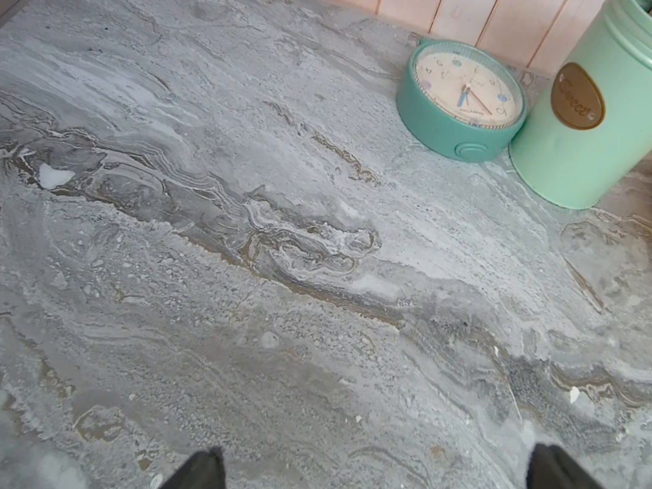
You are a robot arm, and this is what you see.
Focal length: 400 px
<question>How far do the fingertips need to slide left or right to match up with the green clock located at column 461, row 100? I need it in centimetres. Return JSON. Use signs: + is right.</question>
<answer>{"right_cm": 7.6}</answer>
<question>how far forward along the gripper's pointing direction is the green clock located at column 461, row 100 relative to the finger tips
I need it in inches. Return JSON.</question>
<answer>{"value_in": 12.4}</answer>
